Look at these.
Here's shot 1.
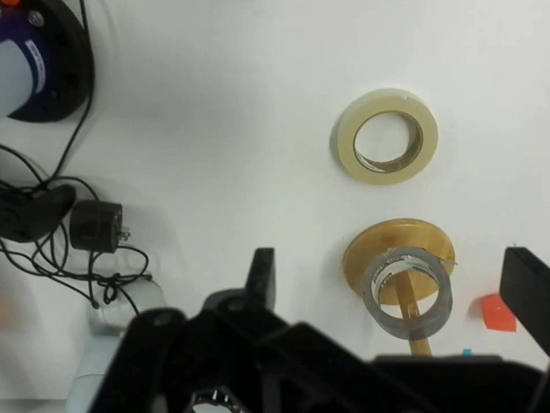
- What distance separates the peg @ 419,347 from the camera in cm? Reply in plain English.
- Around 48.7 centimeters.
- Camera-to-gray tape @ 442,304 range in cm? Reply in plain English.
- That's 45.4 centimeters.
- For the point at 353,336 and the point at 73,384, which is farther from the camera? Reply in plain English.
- The point at 353,336 sits farther back.
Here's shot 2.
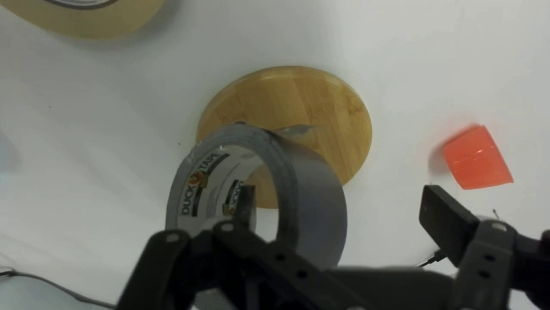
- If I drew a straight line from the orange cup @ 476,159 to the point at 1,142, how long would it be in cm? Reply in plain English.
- Best guess: 42.4 centimeters.
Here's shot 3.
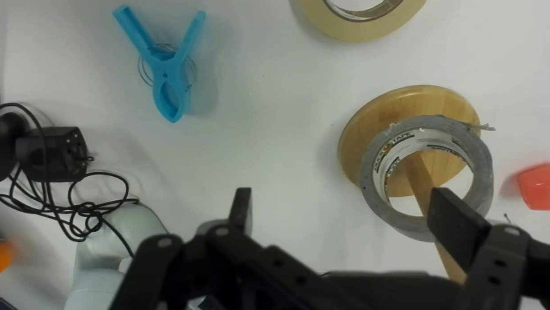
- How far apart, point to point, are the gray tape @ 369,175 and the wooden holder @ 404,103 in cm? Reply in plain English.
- About 11.3 centimeters.
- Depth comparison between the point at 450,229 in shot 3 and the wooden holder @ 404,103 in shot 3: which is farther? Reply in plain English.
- The wooden holder @ 404,103 in shot 3 is more distant.
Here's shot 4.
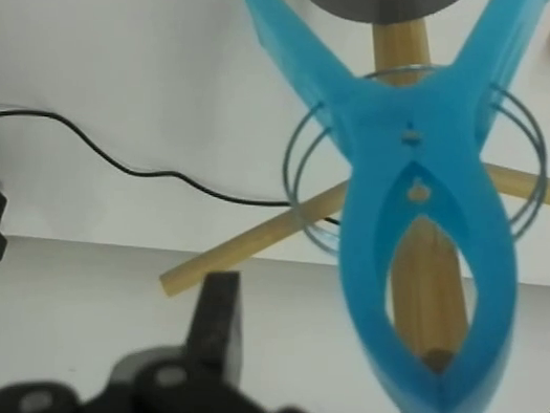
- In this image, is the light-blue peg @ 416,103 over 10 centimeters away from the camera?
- Yes
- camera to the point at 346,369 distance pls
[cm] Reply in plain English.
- Around 68.5 centimeters.
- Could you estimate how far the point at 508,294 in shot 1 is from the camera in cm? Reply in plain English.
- The camera is 14.8 centimeters from the point at 508,294 in shot 1.
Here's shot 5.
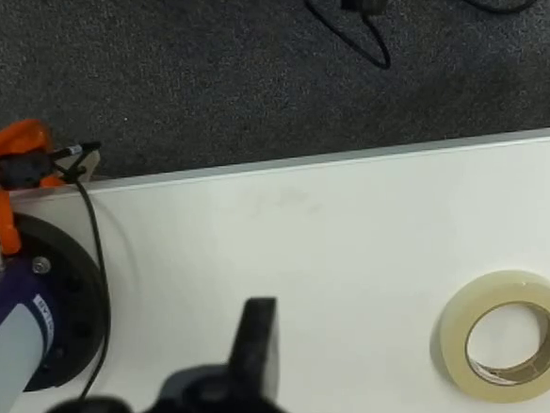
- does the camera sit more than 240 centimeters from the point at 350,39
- No
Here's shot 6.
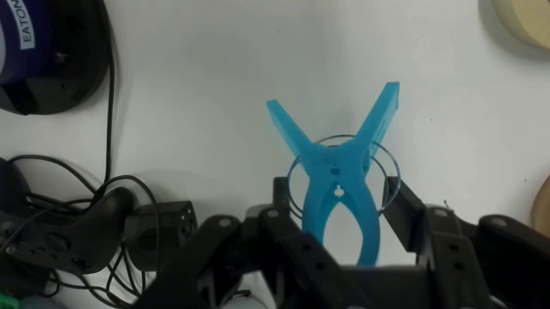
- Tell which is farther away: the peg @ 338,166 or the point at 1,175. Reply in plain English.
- That's the point at 1,175.
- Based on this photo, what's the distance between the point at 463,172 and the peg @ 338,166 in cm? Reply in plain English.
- Close to 17.8 centimeters.
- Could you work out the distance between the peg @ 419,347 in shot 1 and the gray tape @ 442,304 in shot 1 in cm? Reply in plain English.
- It comes to 6.8 centimeters.
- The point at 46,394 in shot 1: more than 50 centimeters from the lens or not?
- Yes
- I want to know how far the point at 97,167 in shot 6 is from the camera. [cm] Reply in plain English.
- It's roughly 31.9 centimeters from the lens.
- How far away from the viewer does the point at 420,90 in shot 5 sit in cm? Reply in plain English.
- 136.6 centimeters.
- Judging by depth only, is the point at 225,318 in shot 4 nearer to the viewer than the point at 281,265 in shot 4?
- Yes
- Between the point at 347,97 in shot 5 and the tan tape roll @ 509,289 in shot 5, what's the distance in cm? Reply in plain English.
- They're about 86.5 centimeters apart.
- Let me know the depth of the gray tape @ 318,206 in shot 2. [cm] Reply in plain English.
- 16.2 centimeters from the camera.
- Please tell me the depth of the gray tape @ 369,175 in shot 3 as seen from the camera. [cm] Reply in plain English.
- Somewhere near 29.8 centimeters.
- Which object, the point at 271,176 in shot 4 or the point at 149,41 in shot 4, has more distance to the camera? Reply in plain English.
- the point at 271,176 in shot 4
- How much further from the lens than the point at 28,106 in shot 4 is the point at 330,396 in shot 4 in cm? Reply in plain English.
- Just about 9.5 centimeters.
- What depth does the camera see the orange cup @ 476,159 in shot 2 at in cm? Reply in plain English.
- Estimated at 29.6 centimeters.
